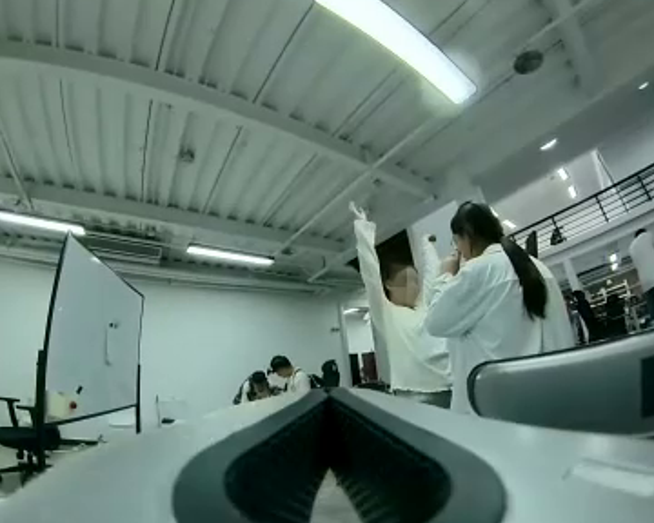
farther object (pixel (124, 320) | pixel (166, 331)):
pixel (166, 331)
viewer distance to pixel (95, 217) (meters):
2.70
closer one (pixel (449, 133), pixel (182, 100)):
pixel (182, 100)
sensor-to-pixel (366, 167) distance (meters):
2.35
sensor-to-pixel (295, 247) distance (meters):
3.67
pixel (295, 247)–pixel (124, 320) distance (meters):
2.35
